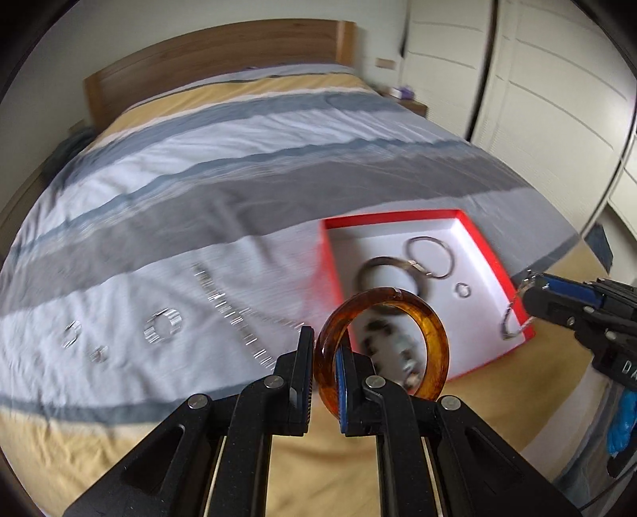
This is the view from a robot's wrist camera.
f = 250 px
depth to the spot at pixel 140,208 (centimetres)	35.0
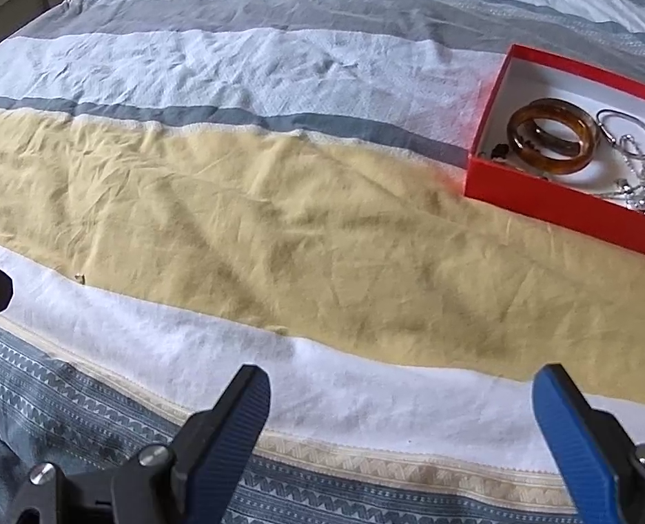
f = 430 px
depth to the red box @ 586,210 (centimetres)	23.8
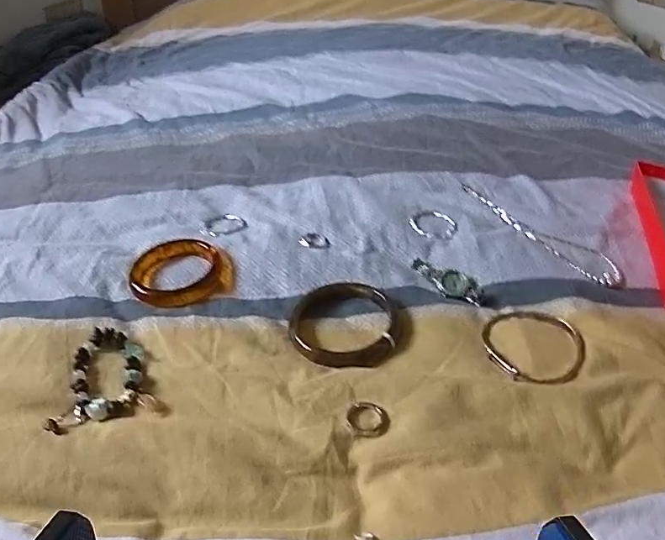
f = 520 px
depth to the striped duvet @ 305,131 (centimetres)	63.5
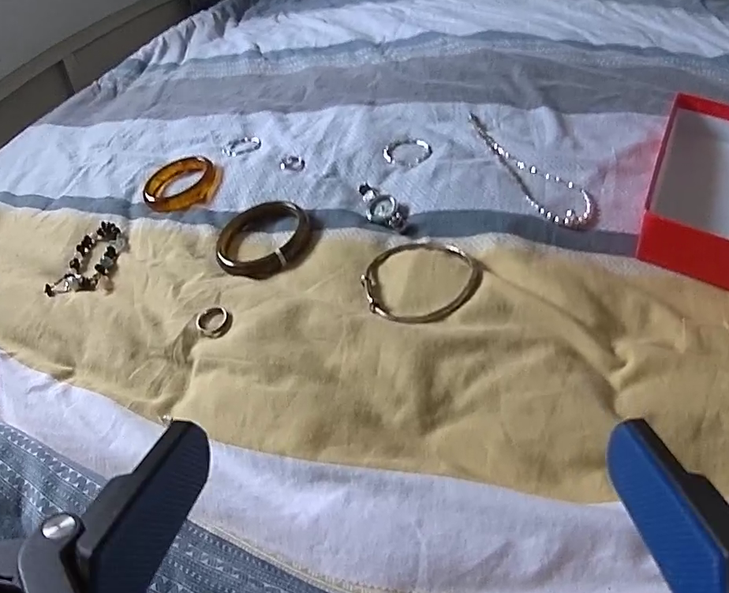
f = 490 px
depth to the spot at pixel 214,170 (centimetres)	43.6
